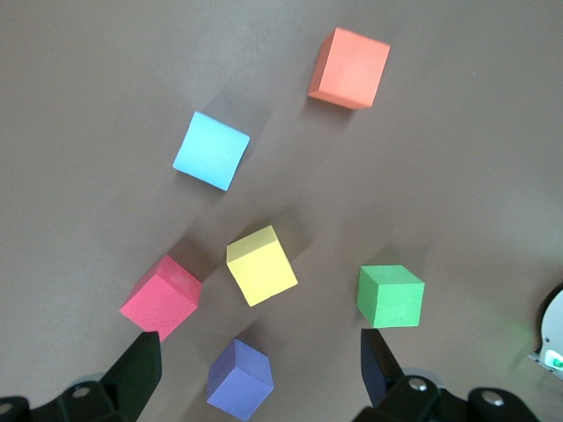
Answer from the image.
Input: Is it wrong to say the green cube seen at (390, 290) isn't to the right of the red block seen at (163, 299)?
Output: Yes.
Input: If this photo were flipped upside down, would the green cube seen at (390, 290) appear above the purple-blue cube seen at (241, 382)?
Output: No.
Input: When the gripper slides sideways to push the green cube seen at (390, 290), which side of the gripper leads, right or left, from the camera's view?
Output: Right.
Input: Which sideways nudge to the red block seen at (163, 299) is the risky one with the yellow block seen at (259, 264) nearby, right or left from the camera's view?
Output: Right.
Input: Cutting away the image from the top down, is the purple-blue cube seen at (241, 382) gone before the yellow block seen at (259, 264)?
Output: No.
